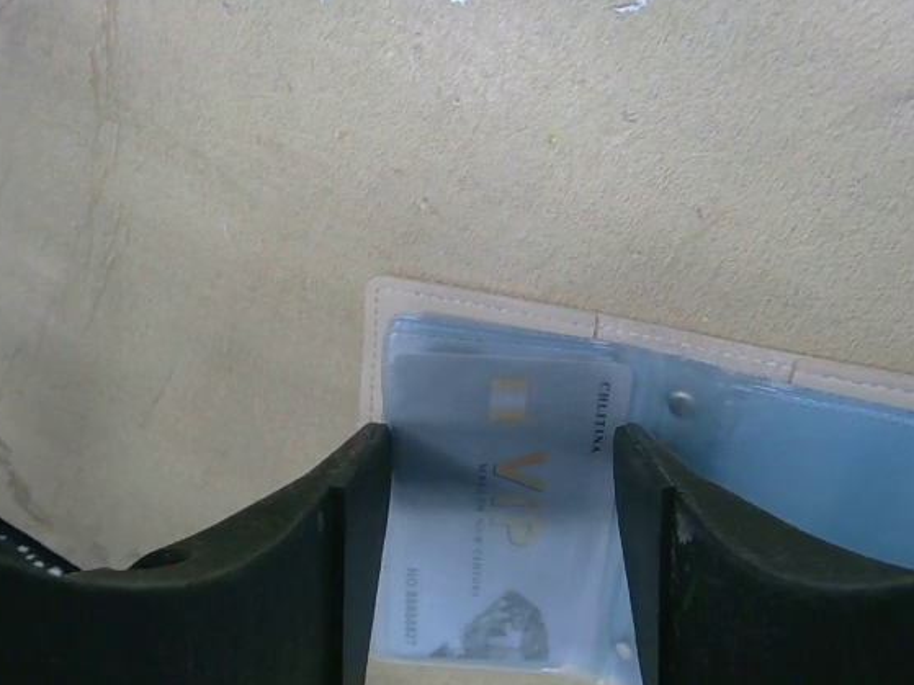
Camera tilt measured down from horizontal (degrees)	61
